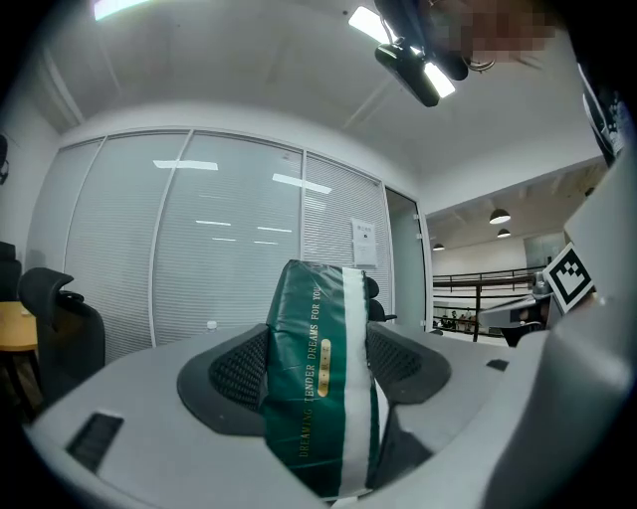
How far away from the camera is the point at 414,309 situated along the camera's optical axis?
196.1 cm

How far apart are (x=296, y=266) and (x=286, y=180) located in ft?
4.25

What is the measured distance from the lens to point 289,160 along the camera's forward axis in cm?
125.1

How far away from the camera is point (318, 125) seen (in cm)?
149.6

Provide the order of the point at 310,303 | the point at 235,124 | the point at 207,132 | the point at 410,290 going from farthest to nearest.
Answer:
the point at 410,290
the point at 235,124
the point at 207,132
the point at 310,303

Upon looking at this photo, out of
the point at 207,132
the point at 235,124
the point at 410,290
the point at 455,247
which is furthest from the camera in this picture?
the point at 455,247

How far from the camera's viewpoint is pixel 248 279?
976 mm

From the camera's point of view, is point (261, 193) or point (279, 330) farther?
point (261, 193)

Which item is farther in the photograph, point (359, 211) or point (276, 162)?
point (359, 211)

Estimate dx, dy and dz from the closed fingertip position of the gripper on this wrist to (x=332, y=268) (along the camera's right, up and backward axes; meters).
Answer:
(0.005, 0.042, -0.001)

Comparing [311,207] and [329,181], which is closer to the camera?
[311,207]

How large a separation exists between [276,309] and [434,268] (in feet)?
16.58

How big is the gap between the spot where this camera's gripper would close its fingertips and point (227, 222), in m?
1.10

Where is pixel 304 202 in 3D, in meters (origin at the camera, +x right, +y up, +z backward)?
(-0.102, 0.442, -1.244)

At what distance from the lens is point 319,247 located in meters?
1.25

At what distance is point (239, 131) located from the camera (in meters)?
1.06

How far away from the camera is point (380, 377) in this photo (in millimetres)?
71

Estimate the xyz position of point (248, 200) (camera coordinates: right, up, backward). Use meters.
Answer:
(-0.514, 0.407, -1.051)

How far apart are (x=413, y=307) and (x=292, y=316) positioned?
251.9 cm

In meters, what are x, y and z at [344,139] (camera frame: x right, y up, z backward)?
(0.370, 1.465, -1.634)

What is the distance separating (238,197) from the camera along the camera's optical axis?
1020mm

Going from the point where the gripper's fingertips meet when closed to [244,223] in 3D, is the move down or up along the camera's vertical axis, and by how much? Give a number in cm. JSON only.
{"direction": "up", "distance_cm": 27.6}

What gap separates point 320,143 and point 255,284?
1.60m

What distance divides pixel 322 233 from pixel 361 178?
93.4cm

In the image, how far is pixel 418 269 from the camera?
2.04 metres

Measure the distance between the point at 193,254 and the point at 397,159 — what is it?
2990 millimetres

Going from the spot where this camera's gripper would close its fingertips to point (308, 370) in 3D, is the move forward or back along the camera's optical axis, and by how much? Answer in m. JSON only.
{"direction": "back", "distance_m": 0.037}
